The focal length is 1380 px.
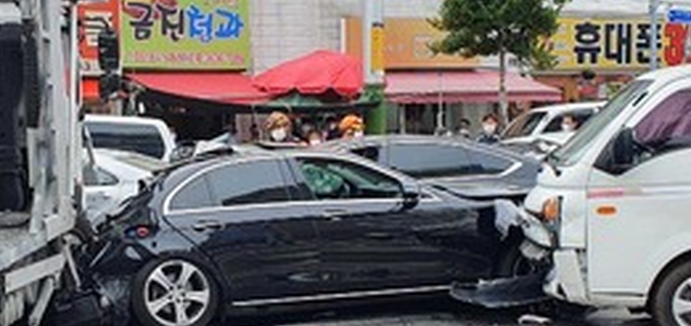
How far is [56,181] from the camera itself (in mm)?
9400

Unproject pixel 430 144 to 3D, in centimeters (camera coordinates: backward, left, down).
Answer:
(-1430, -86, -19)

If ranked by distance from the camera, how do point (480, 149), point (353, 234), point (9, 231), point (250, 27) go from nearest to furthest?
point (9, 231) → point (353, 234) → point (480, 149) → point (250, 27)

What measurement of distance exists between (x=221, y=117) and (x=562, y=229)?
19055 millimetres

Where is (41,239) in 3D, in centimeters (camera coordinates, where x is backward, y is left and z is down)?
(-888, 198, 50)

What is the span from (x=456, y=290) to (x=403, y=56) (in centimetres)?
1930

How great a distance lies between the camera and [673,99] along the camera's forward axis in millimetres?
9683

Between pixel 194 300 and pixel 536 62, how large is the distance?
17.4 m

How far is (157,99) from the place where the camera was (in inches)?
1078

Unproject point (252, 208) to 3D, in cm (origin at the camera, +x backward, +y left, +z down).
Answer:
(-1103, 74, 36)

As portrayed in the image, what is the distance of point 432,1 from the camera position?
1207 inches

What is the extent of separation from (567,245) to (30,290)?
370 centimetres

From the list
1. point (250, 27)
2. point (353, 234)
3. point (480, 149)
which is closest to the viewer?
point (353, 234)

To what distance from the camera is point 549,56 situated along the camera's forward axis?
27.5 meters

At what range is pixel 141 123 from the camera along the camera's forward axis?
1877cm

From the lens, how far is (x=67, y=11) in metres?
9.93

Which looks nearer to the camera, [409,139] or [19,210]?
[19,210]

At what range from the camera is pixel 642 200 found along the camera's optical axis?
9595mm

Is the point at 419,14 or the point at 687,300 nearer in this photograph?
the point at 687,300

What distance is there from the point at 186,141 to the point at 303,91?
4.04 meters

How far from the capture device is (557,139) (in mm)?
20858

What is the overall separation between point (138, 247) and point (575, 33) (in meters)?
22.9

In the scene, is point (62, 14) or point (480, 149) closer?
point (62, 14)
